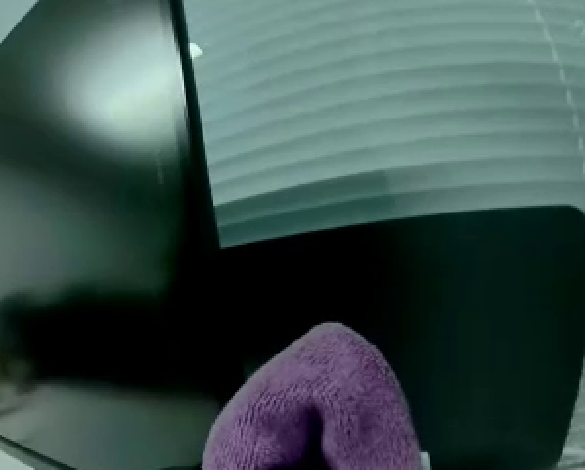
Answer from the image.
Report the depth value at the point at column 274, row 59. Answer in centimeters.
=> 30.1 cm, roughly.
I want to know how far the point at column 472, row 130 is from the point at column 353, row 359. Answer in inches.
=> Straight line: 10.3 in.
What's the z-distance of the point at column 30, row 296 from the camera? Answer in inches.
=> It's about 4.9 in away.
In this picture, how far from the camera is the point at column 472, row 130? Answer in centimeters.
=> The depth is 25.9 cm.
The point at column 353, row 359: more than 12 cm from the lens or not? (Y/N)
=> N
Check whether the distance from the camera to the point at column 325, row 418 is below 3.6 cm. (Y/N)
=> N
